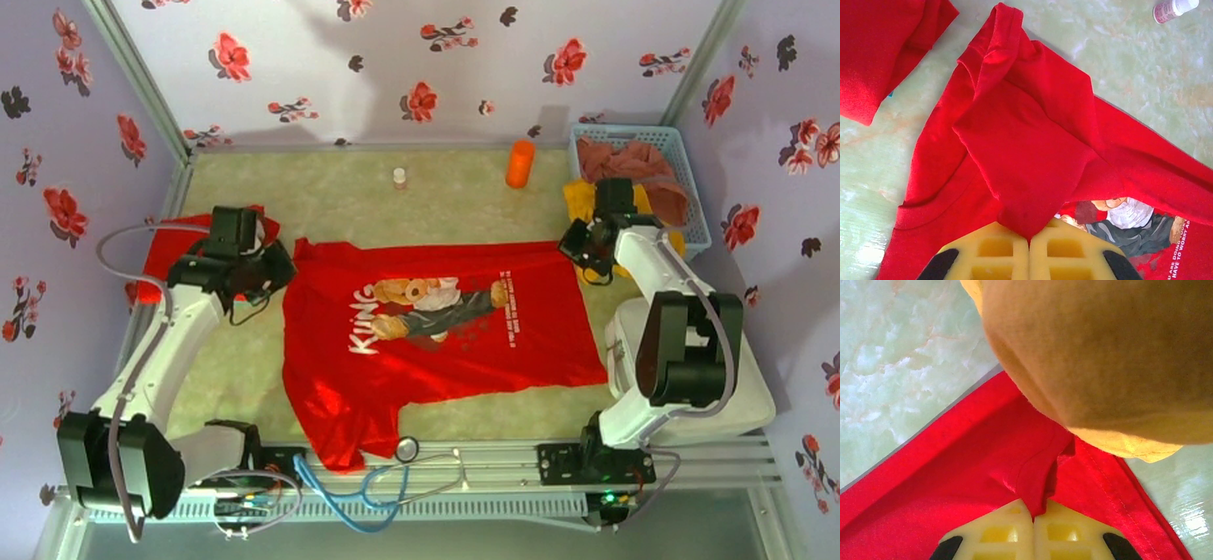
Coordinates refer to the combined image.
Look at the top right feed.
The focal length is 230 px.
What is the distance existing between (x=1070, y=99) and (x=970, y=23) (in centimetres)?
12.9

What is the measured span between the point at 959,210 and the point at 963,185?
2.4cm

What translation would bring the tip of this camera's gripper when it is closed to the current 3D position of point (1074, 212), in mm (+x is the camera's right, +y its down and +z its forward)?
(60, 64, 201)

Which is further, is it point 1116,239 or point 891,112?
point 1116,239

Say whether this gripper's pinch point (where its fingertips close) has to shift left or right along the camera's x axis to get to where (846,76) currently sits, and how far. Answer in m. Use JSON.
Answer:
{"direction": "left", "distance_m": 0.118}

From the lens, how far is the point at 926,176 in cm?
20.6

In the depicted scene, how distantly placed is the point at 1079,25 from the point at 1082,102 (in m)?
0.113

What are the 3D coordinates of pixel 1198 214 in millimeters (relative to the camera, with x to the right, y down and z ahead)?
(274, 119, 362)

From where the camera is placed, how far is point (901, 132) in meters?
0.207

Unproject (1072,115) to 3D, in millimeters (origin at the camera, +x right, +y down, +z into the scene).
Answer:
(49, -26, 246)

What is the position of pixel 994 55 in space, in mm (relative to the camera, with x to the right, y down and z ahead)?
(-27, -72, 196)

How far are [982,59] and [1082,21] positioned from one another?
158 millimetres

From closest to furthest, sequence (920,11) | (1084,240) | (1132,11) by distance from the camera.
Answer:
(1084,240), (920,11), (1132,11)

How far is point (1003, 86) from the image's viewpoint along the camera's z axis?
0.225 meters

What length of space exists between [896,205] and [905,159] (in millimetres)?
42

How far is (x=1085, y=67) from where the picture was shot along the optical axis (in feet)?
0.974

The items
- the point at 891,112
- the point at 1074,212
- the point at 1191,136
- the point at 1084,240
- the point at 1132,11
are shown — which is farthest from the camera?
the point at 1191,136

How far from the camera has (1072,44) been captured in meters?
0.286

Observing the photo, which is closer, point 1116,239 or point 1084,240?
point 1084,240

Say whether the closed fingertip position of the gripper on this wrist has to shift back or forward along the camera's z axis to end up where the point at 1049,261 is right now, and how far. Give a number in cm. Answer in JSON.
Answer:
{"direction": "back", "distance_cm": 3.5}

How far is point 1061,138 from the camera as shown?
23.4cm

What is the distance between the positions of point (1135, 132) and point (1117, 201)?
4.11 inches

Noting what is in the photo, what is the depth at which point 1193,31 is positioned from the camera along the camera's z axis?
39.8 cm

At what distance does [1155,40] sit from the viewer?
0.355 m

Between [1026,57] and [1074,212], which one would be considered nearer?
[1026,57]

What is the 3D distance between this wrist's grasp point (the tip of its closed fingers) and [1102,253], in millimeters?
39

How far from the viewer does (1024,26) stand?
25.6cm
